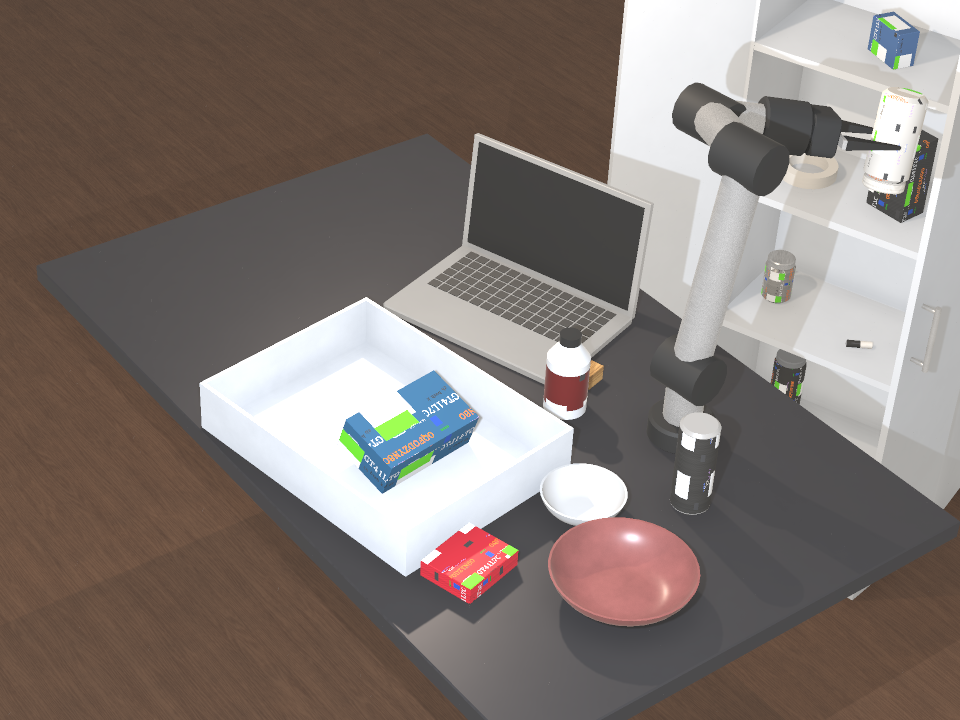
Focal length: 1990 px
From the jar at pixel [899, 131] to the bowl at pixel [623, 571] it is 0.7 metres.
From the lens, the can at pixel [695, 463] is about 2.5 metres away.
Going straight from the can at pixel [695, 463] to the surface at [315, 579] covers 1.4 metres.
The surface at [648, 281] lies at roughly 3.9 metres from the camera.
The distance from the camera to the bowl at pixel [623, 571] is 2.5 metres.
Of the surface at [365, 501] and the surface at [901, 22], the more distant from the viewpoint is the surface at [901, 22].
